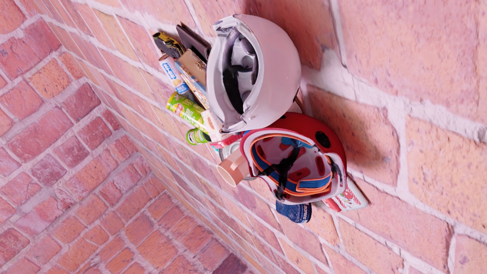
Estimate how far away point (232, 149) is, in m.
1.312
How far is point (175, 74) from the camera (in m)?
1.262
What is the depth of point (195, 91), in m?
1.246
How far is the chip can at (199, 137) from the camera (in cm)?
150.5
